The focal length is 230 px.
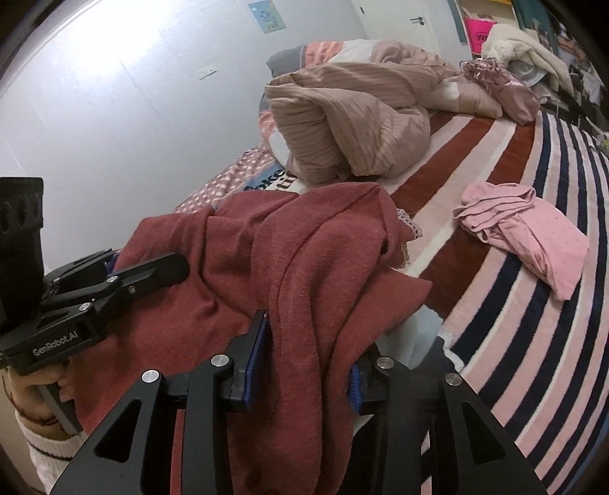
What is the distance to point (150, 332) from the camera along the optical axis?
0.115 meters

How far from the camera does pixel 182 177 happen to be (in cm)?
164.6

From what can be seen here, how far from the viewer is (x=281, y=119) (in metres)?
0.359

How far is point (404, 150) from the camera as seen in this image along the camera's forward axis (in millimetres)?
406

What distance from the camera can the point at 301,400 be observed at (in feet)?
0.248

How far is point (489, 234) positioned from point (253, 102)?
2.044 m

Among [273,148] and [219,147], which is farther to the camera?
[219,147]

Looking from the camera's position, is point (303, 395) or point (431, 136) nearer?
point (303, 395)

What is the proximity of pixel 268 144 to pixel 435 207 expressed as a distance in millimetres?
524

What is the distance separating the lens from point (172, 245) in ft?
0.457

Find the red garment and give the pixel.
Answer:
(267,248)

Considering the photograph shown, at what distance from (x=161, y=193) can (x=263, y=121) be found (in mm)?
1344

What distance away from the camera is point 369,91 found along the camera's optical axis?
378mm

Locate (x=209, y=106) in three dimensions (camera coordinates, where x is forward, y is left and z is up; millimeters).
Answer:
(1501, 727, 1219)

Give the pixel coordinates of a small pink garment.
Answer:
[525, 232]

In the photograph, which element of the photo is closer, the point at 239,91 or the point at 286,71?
the point at 286,71

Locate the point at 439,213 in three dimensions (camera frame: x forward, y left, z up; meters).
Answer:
(0.367, -0.254, 0.081)

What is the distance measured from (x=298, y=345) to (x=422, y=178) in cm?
48.4

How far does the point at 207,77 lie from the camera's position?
53.54 inches
